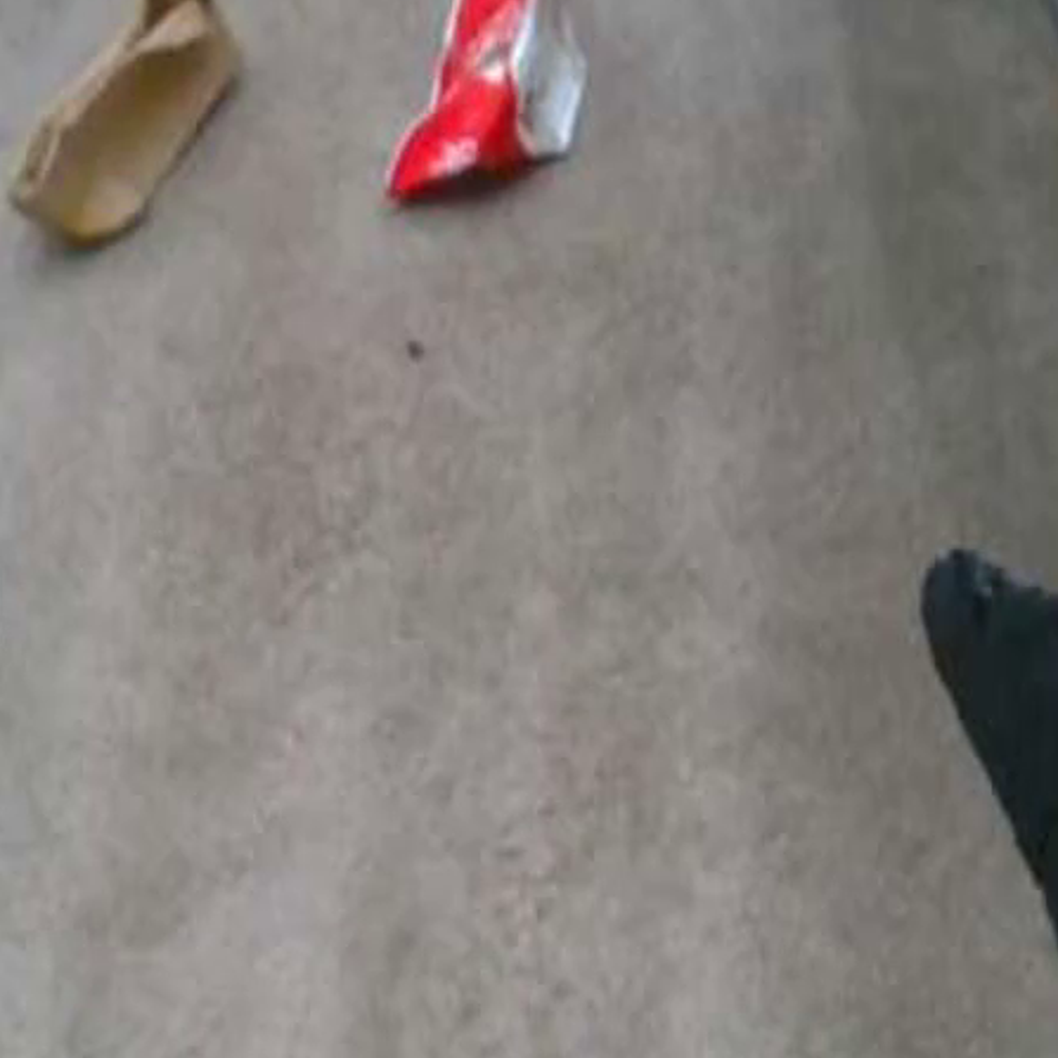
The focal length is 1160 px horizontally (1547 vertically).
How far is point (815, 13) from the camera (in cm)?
70.7
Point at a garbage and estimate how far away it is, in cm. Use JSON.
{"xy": [512, 69], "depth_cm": 62.8}
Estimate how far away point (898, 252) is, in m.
0.586
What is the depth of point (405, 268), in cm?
63.4
